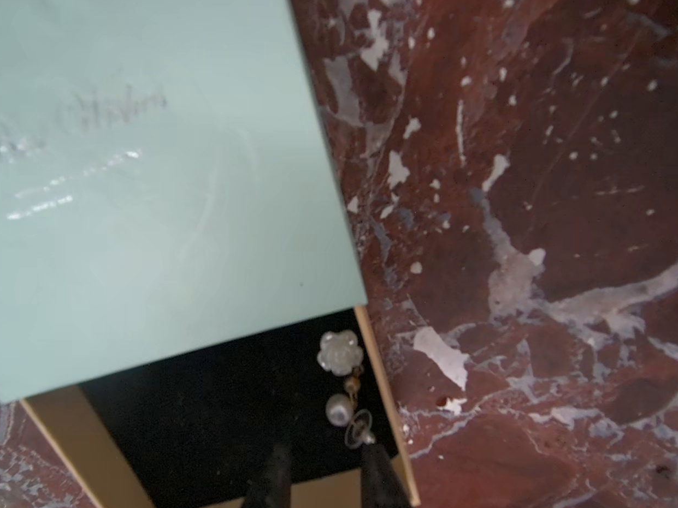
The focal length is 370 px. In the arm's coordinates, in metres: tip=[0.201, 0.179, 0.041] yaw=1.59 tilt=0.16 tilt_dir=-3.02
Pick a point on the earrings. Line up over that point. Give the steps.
Earrings: at (341, 368)
Where the gripper would land: (326, 421)
Gap right in the image ≈ 0.004 m
Gap up in the image ≈ 0.019 m
Image right, in the arm's axes = (cos(yaw), sin(yaw)) = (cos(1.59), sin(1.59)) = (-0.019, 1.000)
Image up, in the arm's axes = (-sin(yaw), cos(yaw)) = (-1.000, -0.019)
Move = gap right * image right + gap up * image up = 0.004 * (-0.019, 1.000) + 0.019 * (-1.000, -0.019) = (-0.019, 0.004) m
Goal = tip + move = (0.201, 0.179) + (-0.019, 0.004) = (0.182, 0.183) m
Distance to move = sqrt((-0.019)^2 + 0.004^2) = 0.019 m
Lined up already (within 0.02 m)? 0.019 < 0.02, so yes
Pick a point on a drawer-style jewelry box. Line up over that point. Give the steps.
Drawer-style jewelry box: at (82, 145)
Where the gripper would land: (326, 421)
Gap right in the image ≈ -0.046 m
Gap up in the image ≈ 0.073 m
Image right, in the arm's axes = (cos(yaw), sin(yaw)) = (cos(1.59), sin(1.59)) = (-0.019, 1.000)
Image up, in the arm's axes = (-sin(yaw), cos(yaw)) = (-1.000, -0.019)
Move = gap right * image right + gap up * image up = -0.046 * (-0.019, 1.000) + 0.073 * (-1.000, -0.019) = (-0.072, -0.047) m
Goal = tip + move = (0.201, 0.179) + (-0.072, -0.047) = (0.129, 0.132) m
Distance to move = sqrt((-0.072)^2 + (-0.047)^2) = 0.086 m
Lined up already (within 0.02 m)? 0.086 >= 0.02, so no
